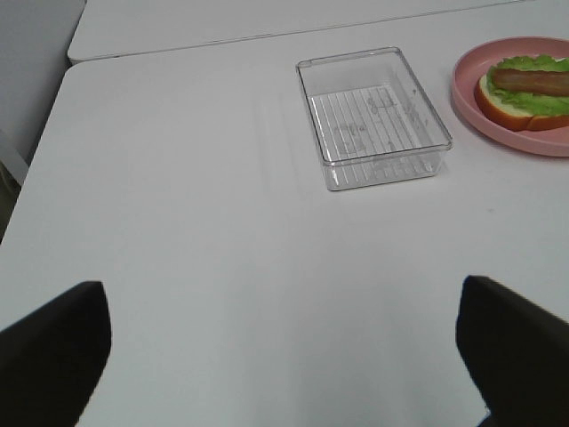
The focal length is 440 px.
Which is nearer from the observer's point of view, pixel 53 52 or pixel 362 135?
pixel 362 135

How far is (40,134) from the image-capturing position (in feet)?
2.047

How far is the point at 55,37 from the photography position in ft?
2.301

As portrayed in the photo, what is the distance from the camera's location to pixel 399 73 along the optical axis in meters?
0.548

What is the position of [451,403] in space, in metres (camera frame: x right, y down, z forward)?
(0.124, 0.154, 0.326)

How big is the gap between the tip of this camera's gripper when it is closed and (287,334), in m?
0.265

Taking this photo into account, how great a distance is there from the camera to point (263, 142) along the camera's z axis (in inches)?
21.04

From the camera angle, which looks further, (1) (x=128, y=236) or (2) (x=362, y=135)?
(2) (x=362, y=135)

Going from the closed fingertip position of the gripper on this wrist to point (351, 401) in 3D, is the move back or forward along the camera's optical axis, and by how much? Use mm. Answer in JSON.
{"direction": "forward", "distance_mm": 211}

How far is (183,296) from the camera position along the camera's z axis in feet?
1.321

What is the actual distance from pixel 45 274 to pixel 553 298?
1.519 ft

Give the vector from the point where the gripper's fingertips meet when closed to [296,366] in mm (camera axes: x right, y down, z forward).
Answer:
(11, 106, 231)

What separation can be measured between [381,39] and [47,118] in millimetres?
507

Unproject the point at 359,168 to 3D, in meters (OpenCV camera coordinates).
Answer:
(0.081, -0.027, 0.460)

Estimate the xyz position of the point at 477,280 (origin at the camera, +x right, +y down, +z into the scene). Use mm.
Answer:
(50, 22, 113)

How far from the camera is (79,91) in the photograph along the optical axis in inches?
25.10

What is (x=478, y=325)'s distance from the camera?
0.110m

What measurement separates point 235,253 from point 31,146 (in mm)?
360

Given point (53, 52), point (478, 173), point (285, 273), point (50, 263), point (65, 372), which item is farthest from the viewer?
point (53, 52)

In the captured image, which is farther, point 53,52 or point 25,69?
point 53,52

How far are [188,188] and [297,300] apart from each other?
18.6cm

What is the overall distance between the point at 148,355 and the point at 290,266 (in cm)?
14.4

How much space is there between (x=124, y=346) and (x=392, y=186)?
30.4 centimetres

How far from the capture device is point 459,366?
344mm

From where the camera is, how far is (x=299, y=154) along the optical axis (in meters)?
0.517

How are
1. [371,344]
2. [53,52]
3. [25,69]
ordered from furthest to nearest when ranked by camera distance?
[53,52] → [25,69] → [371,344]

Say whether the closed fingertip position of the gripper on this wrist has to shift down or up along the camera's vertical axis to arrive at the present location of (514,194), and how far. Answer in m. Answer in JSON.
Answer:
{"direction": "up", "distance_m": 0.031}
